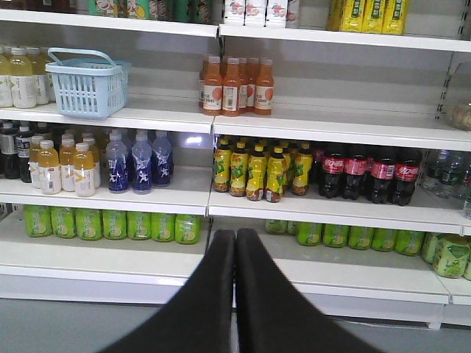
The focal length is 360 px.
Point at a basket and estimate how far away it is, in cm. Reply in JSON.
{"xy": [83, 91], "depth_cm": 108.5}
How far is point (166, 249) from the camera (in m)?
1.30
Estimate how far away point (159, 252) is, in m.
1.28
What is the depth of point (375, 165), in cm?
117.2
